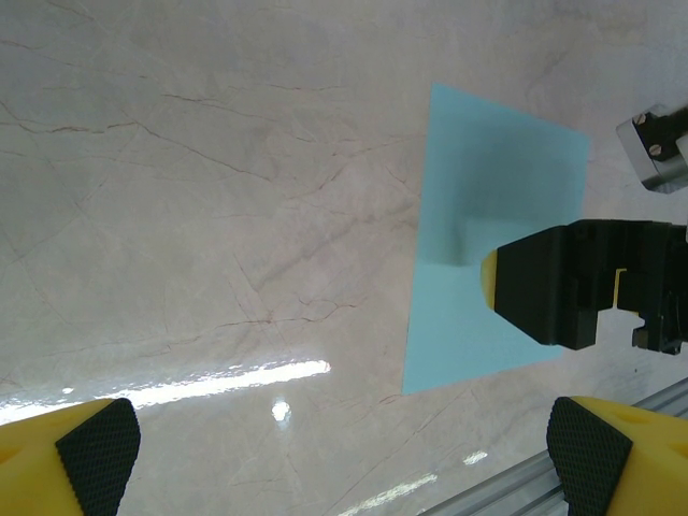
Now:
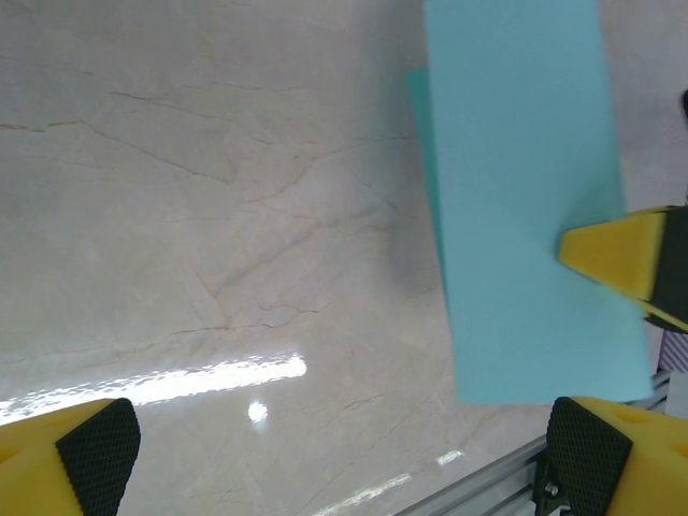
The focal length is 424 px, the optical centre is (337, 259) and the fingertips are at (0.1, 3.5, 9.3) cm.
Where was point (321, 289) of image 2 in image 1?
[358, 284]
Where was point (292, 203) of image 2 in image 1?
[331, 199]
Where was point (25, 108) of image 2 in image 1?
[87, 110]
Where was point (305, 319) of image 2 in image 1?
[343, 314]
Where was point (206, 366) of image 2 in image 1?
[250, 358]
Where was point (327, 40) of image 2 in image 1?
[363, 40]
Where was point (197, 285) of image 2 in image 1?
[241, 279]
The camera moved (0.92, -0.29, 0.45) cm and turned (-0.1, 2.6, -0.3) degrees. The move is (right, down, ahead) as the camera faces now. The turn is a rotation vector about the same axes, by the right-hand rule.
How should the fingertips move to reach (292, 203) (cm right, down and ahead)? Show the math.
Same point in image 1: (331, 199)
Lens distortion: small
With the camera's turn undone = (331, 199) rotated by (0.1, -2.6, 0.3) degrees = (312, 198)
Disparity in x = 312 - 292 = 20 px
Pixels from centre = 312 - 337 = -25 px
Depth = (focal length * move right - pixels from centre * move ahead) / disparity = (424 * 0.92 - (-25) * 0.45) / 20 = (390.08 - (-11.25)) / 20 = 401.33 / 20 = 20.1 cm
Right of the camera = (x - centre x) * depth / focal length = (292 - 337) * 20.1 / 424 = -2.1 cm
Down from the camera = (y - centre y) * depth / focal length = (203 - 259) * 20.1 / 424 = -2.7 cm
Offset = (right, down, depth) - fingertips = (-2.1, -2.7, 20.1) - (0.1, 3.5, 9.3) = (-2.2, -6.2, 10.8) cm
Between the fingers? no
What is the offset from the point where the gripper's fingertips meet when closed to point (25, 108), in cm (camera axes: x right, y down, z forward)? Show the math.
Same point in image 1: (87, 110)
Lens distortion: small
With the camera's turn undone = (87, 110) rotated by (0.1, -2.6, 0.3) degrees = (61, 104)
Disparity in x = 61 - 25 = 36 px
Pixels from centre = 61 - 337 = -276 px
Depth = (focal length * move right - pixels from centre * move ahead) / disparity = (424 * 0.92 - (-276) * 0.45) / 36 = (390.08 - (-124.2)) / 36 = 514.28 / 36 = 14.3 cm
Right of the camera ≈ -10.7 cm
Down from the camera ≈ -5.2 cm
Offset = (right, down, depth) - fingertips = (-10.7, -5.2, 14.3) - (0.1, 3.5, 9.3) = (-10.8, -8.7, 5.0) cm
Between the fingers? no
